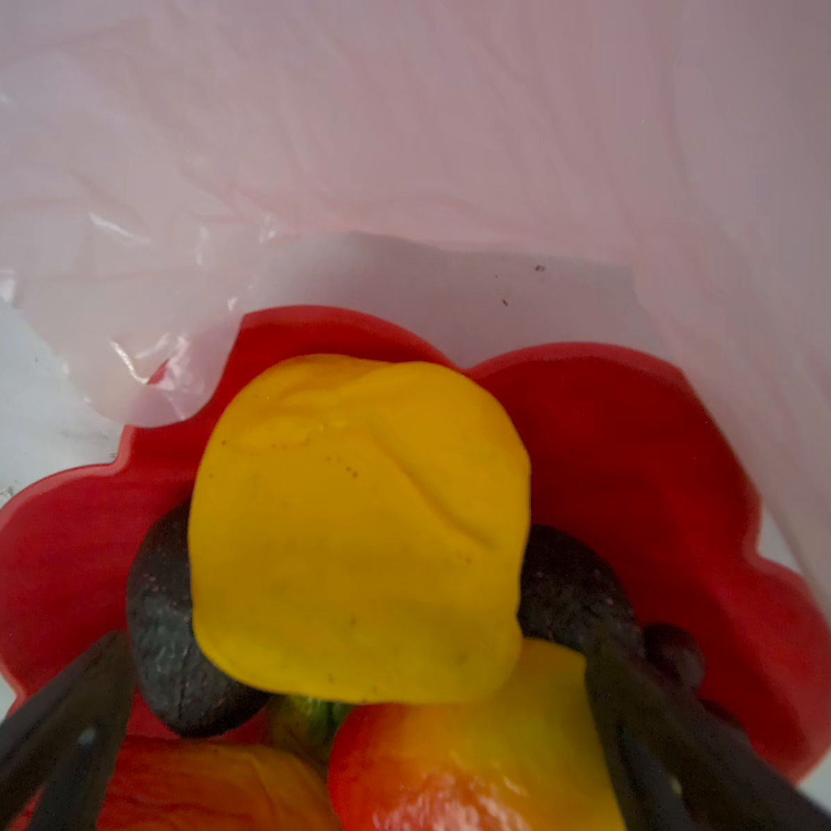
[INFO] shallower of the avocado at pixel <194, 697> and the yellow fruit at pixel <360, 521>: yellow fruit
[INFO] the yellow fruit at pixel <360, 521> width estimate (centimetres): 6.3
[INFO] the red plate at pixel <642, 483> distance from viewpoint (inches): 4.9
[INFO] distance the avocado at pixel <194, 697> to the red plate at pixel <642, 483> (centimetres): 13.7
